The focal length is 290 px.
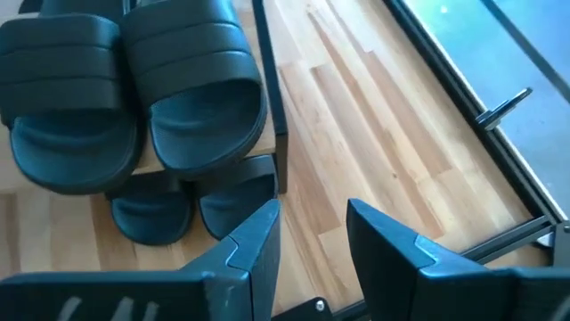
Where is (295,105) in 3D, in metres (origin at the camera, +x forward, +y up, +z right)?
(0.438, 0.084, 0.008)

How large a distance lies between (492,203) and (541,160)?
139.5 cm

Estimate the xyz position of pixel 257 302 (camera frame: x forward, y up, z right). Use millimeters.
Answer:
(65, -32, -7)

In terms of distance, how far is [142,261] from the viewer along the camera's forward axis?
35.1 centimetres

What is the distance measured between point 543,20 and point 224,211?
91.18 inches

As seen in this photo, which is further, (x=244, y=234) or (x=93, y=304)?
(x=244, y=234)

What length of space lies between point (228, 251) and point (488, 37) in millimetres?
2133

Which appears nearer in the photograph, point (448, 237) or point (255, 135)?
point (255, 135)

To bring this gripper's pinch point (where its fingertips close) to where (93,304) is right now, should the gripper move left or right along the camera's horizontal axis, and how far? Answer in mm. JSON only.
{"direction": "left", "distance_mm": 35}

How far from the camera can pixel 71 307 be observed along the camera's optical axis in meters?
0.035

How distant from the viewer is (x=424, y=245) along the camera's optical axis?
6.8 cm

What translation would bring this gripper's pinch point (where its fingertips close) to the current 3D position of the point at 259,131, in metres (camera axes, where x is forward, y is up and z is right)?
(0.124, 0.042, -0.035)

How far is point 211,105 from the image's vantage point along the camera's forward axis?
24.6cm

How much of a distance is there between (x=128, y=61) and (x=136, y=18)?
0.105 feet

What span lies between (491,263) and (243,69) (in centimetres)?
38.0

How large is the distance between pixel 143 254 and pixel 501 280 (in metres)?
0.392

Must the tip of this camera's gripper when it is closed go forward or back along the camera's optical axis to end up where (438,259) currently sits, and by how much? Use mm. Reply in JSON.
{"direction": "back", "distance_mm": 47}

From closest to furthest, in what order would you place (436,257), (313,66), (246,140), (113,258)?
(436,257)
(246,140)
(113,258)
(313,66)

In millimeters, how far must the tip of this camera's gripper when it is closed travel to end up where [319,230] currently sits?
274

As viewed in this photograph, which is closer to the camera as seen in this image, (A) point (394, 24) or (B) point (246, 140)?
(B) point (246, 140)

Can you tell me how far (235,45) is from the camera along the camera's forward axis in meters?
0.225

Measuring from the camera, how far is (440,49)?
472 mm

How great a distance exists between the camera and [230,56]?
221mm

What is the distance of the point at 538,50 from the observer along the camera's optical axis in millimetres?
1649

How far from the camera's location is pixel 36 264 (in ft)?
1.135

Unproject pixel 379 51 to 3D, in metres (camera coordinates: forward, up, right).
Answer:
(0.478, 0.184, 0.150)

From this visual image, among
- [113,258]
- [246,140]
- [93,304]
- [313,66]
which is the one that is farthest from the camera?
[313,66]
